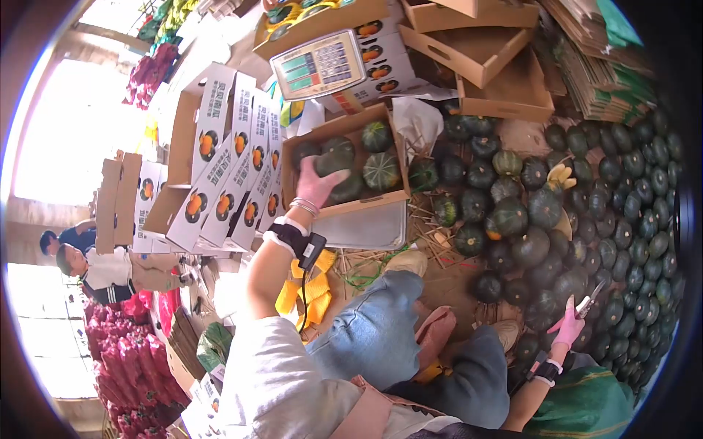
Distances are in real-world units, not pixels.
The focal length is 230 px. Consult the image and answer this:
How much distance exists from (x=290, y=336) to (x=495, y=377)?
32.8 centimetres

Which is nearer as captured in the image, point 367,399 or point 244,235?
point 367,399

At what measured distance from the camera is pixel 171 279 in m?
1.015

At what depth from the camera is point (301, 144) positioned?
0.647 meters

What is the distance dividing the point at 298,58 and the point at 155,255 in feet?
3.870

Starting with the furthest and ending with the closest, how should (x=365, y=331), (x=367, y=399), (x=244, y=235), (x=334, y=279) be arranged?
(x=334, y=279)
(x=244, y=235)
(x=365, y=331)
(x=367, y=399)

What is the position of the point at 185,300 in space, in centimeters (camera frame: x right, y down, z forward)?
(-113.9, 54.8, 120.9)

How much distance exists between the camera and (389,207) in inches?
23.53

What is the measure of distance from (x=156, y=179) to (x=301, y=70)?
2.139ft

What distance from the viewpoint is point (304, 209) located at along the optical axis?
1.390 ft

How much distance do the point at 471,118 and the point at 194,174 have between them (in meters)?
0.719

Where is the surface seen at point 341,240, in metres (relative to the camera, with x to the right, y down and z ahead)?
(-0.017, 0.055, 0.665)

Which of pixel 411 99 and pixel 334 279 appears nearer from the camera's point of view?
pixel 411 99

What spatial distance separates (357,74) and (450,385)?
0.618 m

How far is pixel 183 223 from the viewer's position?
428mm

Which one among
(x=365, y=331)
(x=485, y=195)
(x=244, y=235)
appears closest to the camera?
(x=365, y=331)

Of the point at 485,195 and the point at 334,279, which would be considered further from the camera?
the point at 334,279

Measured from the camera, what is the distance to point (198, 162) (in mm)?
451

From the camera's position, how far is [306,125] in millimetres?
814

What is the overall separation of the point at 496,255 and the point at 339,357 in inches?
19.44

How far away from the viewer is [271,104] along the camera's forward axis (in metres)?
0.698

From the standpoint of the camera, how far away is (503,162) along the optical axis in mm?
466

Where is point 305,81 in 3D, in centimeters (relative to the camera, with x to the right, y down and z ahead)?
(-9.9, -34.0, 45.9)
